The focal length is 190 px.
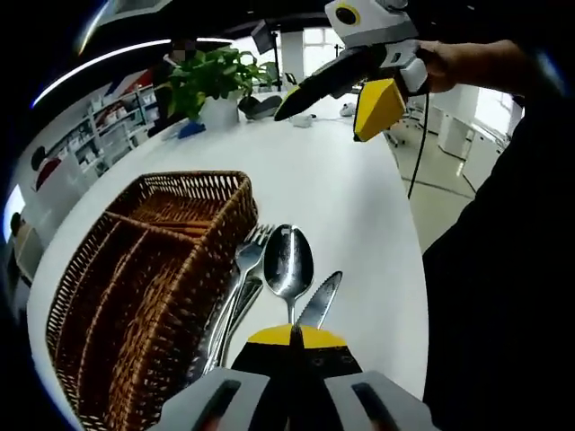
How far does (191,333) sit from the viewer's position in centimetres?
11.8

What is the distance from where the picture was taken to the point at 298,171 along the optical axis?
0.294 metres

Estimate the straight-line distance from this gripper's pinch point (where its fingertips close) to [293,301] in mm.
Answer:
23

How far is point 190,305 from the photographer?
11.9 centimetres

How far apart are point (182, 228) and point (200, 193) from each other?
2.37 inches

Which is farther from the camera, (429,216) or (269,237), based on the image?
(429,216)

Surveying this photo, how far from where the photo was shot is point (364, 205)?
23.1 cm

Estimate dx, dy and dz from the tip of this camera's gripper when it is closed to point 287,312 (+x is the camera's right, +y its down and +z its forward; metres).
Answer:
(-0.007, 0.013, 0.021)

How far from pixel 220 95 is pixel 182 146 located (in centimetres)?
20.1

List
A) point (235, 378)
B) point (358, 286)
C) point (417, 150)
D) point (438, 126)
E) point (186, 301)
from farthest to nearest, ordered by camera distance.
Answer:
point (438, 126), point (417, 150), point (358, 286), point (186, 301), point (235, 378)

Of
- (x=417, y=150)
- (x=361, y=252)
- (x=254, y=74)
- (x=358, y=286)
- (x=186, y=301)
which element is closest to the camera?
(x=186, y=301)

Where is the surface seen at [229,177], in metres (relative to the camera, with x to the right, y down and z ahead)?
(-0.080, -0.065, 0.203)

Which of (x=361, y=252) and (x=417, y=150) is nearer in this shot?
(x=361, y=252)

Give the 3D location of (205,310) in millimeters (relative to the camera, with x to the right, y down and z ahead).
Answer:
(-78, 64, 136)

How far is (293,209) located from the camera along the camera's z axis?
9.02 inches

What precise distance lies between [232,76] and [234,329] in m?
0.574

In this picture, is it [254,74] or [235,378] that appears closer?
[235,378]

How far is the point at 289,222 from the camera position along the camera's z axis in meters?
0.214

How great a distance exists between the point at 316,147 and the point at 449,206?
5.585ft

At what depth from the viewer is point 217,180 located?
0.212 meters

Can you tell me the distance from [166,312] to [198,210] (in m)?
0.165

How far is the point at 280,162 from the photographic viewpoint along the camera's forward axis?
0.316m

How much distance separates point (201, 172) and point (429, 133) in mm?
4551

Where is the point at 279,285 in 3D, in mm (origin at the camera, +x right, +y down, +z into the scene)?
(-15, 42, 149)

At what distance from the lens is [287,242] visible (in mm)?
151

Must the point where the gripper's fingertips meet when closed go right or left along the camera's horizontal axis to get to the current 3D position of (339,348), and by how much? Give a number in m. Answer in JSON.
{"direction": "right", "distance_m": 0.023}

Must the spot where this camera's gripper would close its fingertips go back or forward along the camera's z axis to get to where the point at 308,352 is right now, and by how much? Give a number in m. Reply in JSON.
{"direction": "back", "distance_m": 0.048}
